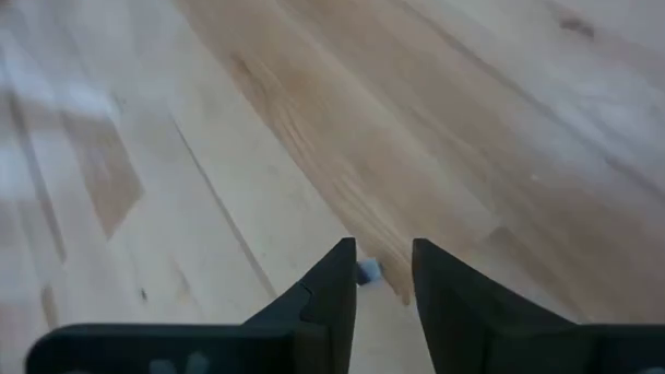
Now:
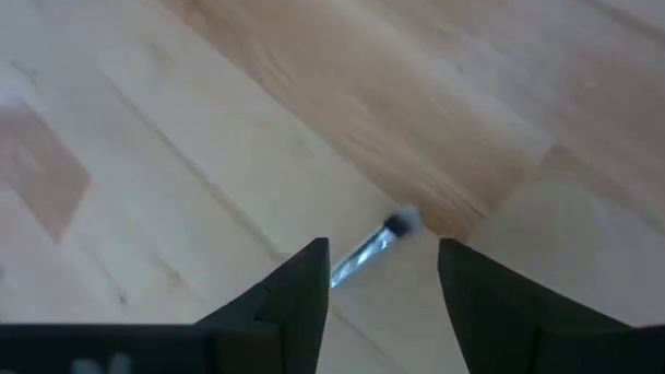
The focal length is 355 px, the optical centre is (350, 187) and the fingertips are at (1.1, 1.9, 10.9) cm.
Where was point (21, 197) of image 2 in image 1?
[90, 195]
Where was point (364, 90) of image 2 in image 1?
[357, 157]
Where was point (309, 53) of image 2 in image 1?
[320, 120]
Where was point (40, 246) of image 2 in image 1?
[95, 241]
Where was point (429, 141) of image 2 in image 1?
[399, 206]
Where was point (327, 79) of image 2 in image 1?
[330, 143]
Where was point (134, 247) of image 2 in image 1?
[162, 255]
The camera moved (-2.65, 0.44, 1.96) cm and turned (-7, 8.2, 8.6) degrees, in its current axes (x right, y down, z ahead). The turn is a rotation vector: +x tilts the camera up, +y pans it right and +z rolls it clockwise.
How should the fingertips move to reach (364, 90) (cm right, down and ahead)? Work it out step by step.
In image 1: (357, 157)
Lens distortion: small
Corrected for the turn = (357, 157) rotated by (7, -8.2, -8.6) degrees = (298, 115)
Shift in x = 298 - 364 = -66 px
Pixels from centre = 298 - 350 = -52 px
Depth = (focal length * move right - pixels from centre * move ahead) / shift = (355 * (-2.65) - (-52) * 1.96) / (-66) = (-940.75 - (-101.92)) / (-66) = -838.83 / (-66) = 12.7 cm
Right of the camera = (x - centre x) * depth / focal length = (364 - 350) * 12.7 / 355 = 0.5 cm
Down from the camera = (y - centre y) * depth / focal length = (90 - 187) * 12.7 / 355 = -3.5 cm
From the fingertips = (right, down, depth) - fingertips = (0.5, -3.5, 12.7) - (1.1, 1.9, 10.9) = (-0.6, -5.4, 1.8) cm
If I closed now, would that point be between the fingertips? no
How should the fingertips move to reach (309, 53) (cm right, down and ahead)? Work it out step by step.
In image 1: (320, 120)
Lens distortion: small
Corrected for the turn = (320, 120) rotated by (7, -8.2, -8.6) degrees = (252, 81)
Shift in x = 252 - 309 = -57 px
Pixels from centre = 252 - 350 = -98 px
Depth = (focal length * move right - pixels from centre * move ahead) / shift = (355 * (-2.65) - (-98) * 1.96) / (-57) = (-940.75 - (-192.08)) / (-57) = -748.67 / (-57) = 13.1 cm
Right of the camera = (x - centre x) * depth / focal length = (309 - 350) * 13.1 / 355 = -1.5 cm
Down from the camera = (y - centre y) * depth / focal length = (53 - 187) * 13.1 / 355 = -4.9 cm
From the fingertips = (right, down, depth) - fingertips = (-1.5, -4.9, 13.1) - (1.1, 1.9, 10.9) = (-2.6, -6.8, 2.2) cm
If I closed now, would that point be between the fingertips? no
